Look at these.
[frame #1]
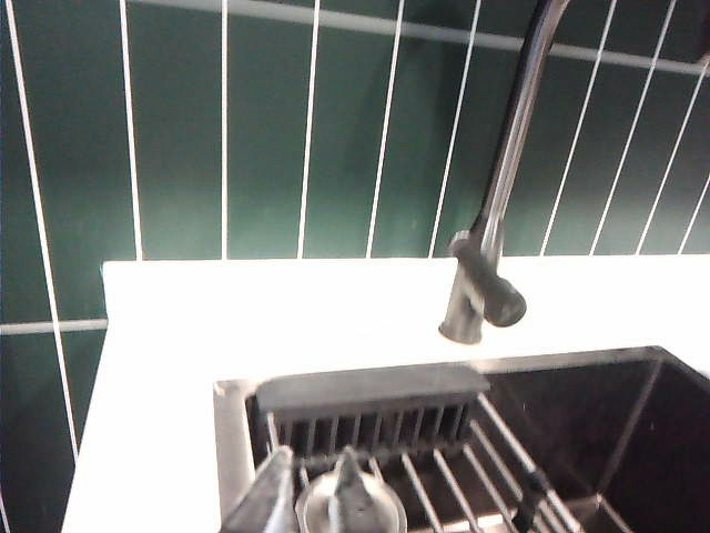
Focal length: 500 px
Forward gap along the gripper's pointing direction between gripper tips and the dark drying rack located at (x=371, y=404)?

25.5 cm

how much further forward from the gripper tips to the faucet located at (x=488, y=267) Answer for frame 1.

32.4 cm

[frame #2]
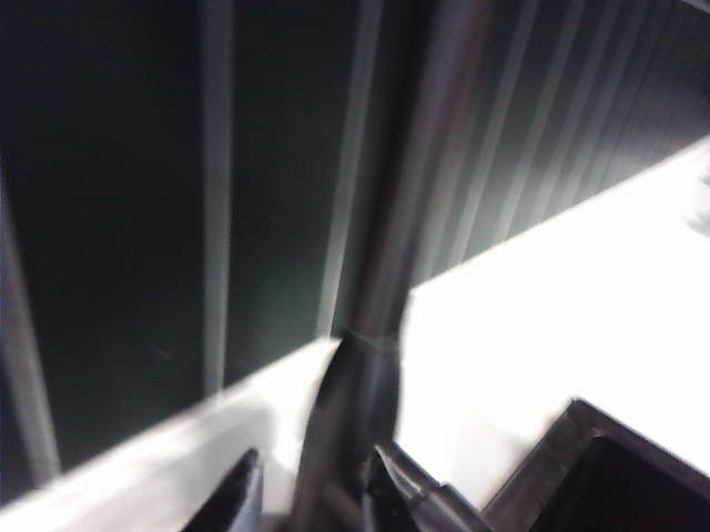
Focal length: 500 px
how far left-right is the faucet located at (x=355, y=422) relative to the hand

right 0.5 cm

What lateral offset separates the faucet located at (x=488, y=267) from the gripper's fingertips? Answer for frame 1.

right 11.5 cm

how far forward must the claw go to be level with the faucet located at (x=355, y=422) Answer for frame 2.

7.0 cm

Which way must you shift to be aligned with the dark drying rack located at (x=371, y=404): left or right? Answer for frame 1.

right

